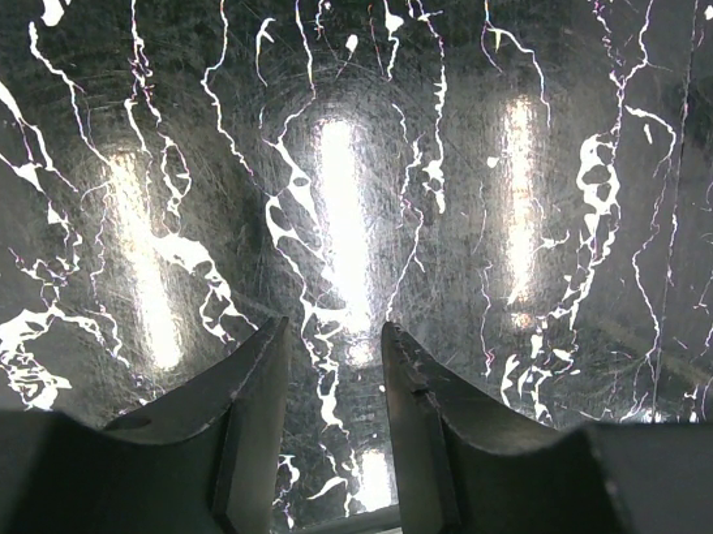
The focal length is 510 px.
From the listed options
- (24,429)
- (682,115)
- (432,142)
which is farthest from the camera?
(682,115)

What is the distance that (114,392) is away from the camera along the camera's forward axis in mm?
245

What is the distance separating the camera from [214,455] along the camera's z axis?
67 mm

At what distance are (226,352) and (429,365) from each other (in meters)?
0.17

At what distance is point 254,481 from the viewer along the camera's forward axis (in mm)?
97

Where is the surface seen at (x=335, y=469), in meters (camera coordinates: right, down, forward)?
(-0.012, 0.115, 0.288)

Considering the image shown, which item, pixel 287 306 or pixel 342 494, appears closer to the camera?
pixel 287 306

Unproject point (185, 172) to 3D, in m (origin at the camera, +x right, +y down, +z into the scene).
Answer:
(-0.076, -0.042, 0.224)

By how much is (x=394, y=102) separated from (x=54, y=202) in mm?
158

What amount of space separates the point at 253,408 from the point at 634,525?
0.07m

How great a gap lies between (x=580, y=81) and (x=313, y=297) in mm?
173

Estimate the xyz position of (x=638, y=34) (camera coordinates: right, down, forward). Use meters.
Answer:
(0.141, -0.117, 0.256)

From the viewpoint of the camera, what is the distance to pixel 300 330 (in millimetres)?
259

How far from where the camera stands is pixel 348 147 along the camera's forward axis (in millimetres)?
238

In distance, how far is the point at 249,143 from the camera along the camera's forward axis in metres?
0.23

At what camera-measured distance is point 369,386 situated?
0.28 m

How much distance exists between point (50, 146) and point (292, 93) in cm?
10.5

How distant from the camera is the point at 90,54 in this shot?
0.663 ft

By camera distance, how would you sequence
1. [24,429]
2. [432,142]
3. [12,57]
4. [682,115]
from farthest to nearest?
[682,115], [432,142], [12,57], [24,429]

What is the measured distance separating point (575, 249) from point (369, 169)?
0.13m

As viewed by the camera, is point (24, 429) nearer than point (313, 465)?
Yes

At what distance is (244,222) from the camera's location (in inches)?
9.31

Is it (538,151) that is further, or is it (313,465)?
(313,465)
